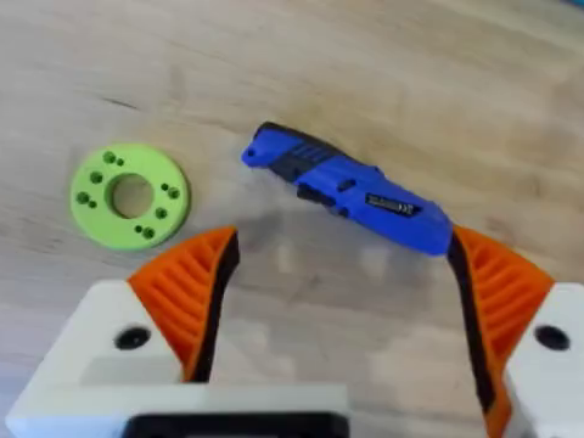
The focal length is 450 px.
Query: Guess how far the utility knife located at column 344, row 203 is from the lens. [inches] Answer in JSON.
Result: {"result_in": 14.5}
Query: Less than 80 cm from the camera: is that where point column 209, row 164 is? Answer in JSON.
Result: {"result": true}
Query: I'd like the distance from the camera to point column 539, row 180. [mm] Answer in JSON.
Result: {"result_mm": 436}
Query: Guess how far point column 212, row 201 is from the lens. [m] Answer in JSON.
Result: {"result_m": 0.401}
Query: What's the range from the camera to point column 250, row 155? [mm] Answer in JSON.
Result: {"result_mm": 380}
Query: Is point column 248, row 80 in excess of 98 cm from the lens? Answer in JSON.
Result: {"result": false}
